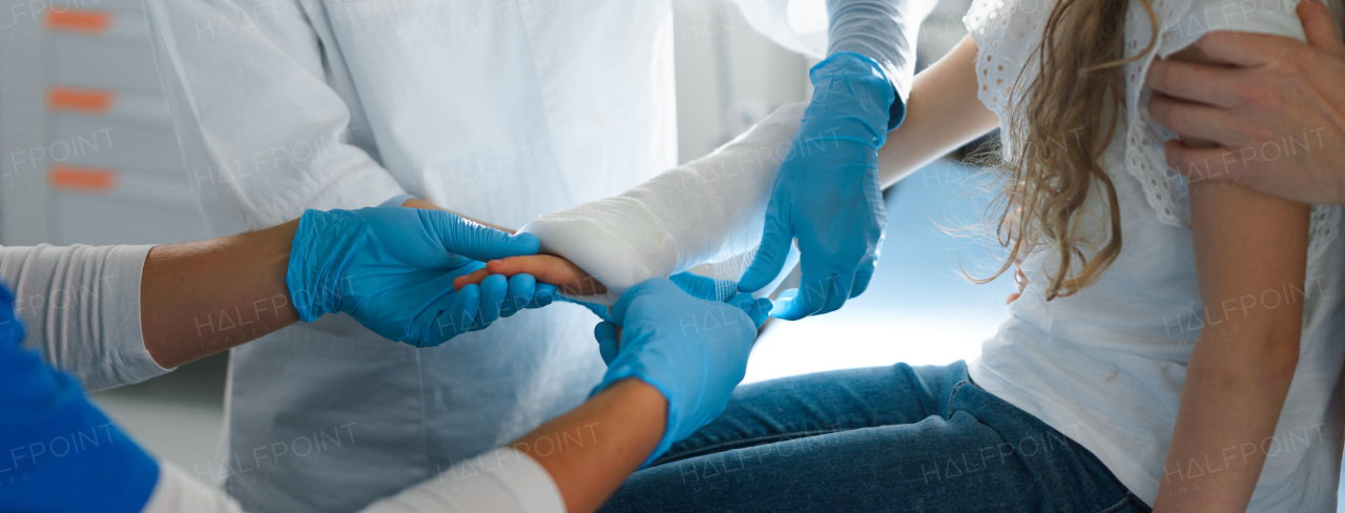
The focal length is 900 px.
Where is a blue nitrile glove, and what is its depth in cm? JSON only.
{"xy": [407, 272], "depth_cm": 62.5}
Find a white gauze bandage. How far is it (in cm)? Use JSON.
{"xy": [678, 216], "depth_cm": 61.4}
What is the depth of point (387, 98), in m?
0.630
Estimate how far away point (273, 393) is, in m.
0.680
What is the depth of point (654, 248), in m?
0.585
